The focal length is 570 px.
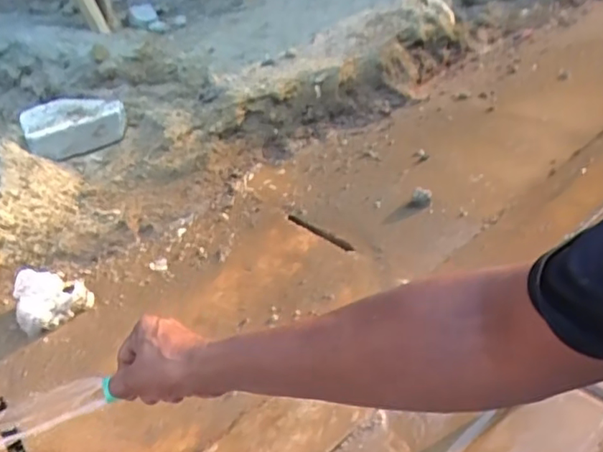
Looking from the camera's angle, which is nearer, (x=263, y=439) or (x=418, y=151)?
(x=263, y=439)

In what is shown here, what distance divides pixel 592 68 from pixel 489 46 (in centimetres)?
24.2

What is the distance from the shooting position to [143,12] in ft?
5.168

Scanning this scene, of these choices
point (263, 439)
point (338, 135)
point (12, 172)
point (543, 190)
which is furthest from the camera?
point (338, 135)

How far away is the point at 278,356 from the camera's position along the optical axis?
0.440m

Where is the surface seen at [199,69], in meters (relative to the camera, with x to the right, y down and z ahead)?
(-0.249, -0.381, 1.397)

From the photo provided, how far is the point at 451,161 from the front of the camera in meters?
1.128

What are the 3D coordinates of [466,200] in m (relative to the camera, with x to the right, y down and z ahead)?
(0.295, -0.045, 1.021)

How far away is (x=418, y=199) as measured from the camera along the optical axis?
103.7 centimetres

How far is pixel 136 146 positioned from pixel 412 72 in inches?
25.08

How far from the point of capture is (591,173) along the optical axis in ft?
3.147

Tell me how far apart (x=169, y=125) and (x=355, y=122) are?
0.413 m

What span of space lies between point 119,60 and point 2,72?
0.296 metres

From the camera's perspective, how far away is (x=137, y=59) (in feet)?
4.682

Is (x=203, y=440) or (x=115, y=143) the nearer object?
(x=203, y=440)

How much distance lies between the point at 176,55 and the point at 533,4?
870 mm

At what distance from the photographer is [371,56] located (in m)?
1.285

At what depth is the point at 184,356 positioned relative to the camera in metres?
0.486

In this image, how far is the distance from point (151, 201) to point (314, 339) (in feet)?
2.667

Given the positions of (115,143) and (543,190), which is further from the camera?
(115,143)

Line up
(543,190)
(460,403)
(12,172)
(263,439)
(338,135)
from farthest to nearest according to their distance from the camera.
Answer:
(338,135)
(12,172)
(543,190)
(263,439)
(460,403)

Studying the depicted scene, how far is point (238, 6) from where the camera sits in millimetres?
1591

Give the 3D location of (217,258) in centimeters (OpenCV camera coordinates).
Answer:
(-15.4, 6.0, 105.4)
